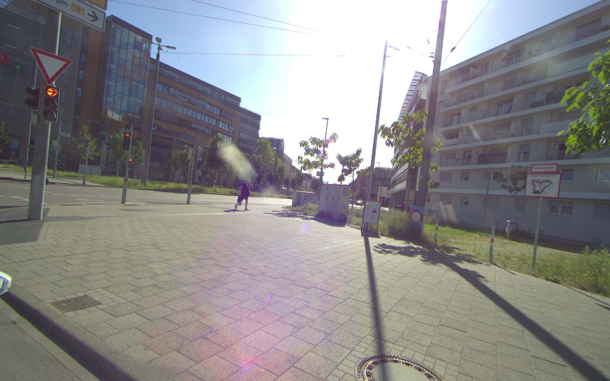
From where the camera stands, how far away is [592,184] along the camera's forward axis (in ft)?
91.7

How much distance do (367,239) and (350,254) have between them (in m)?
3.34

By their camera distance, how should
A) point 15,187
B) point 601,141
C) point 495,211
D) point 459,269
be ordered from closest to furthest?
point 459,269 → point 601,141 → point 15,187 → point 495,211

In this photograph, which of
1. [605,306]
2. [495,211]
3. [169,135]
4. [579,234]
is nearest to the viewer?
[605,306]

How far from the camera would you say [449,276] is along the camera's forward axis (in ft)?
20.8

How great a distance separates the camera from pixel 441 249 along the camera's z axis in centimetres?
995

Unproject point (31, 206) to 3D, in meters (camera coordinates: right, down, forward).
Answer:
(-9.25, 0.23, 10.54)

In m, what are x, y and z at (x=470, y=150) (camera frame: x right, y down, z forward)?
(21.34, -6.11, 40.86)

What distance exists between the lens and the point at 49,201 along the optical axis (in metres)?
12.0

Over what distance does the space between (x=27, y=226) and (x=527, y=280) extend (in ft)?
36.6

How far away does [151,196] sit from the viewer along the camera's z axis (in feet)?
71.2

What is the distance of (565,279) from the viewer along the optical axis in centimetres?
730

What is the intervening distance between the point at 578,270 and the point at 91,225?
1233 centimetres

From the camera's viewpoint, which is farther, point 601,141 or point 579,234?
point 579,234

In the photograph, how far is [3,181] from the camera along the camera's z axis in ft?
58.3

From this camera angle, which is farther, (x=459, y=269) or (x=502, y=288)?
(x=459, y=269)

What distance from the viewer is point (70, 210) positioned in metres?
10.4

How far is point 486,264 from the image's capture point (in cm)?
828

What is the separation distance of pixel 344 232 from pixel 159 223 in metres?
6.40

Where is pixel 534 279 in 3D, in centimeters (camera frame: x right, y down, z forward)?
(508, 173, 698)

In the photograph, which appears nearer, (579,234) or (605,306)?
(605,306)

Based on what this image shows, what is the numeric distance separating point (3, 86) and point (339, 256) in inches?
2461

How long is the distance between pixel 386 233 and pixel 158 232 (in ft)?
28.5
